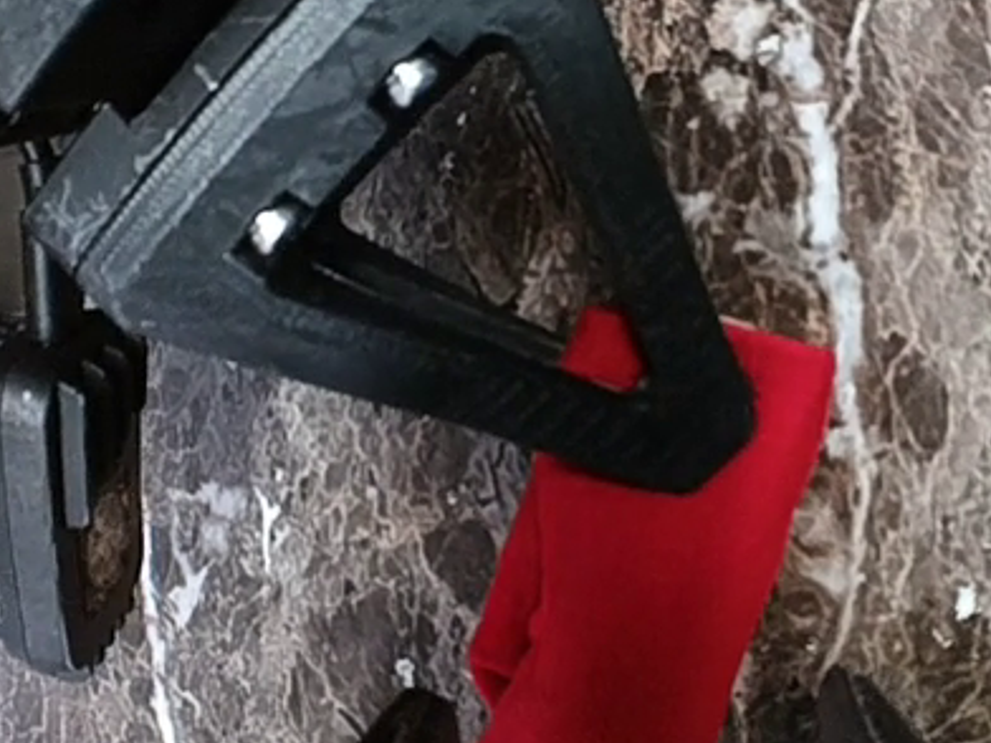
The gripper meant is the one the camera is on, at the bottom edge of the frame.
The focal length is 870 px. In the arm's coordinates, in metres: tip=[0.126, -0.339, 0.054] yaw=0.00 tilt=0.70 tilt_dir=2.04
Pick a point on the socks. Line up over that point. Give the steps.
Socks: pixel (625, 665)
Going straight down, the gripper lands at: (695, 665)
Error right in the picture ≈ -0.009 m
Error up in the picture ≈ 0.000 m
Picture right, in the arm's axes = (cos(yaw), sin(yaw)) = (cos(0.00), sin(0.00)) = (1.000, 0.000)
Picture up, in the arm's axes = (-sin(yaw), cos(yaw)) = (0.000, 1.000)
Move = error right × picture right + error up × picture up = -0.009 × (1.000, 0.000) + 0.000 × (0.000, 1.000) = (-0.009, 0.000) m
Goal = tip + move = (0.126, -0.339) + (-0.009, 0.000) = (0.117, -0.339) m
Distance to move = √((-0.009)² + 0.000²) = 0.009 m
Lined up already (within 0.02 m)? 0.009 < 0.02, so yes
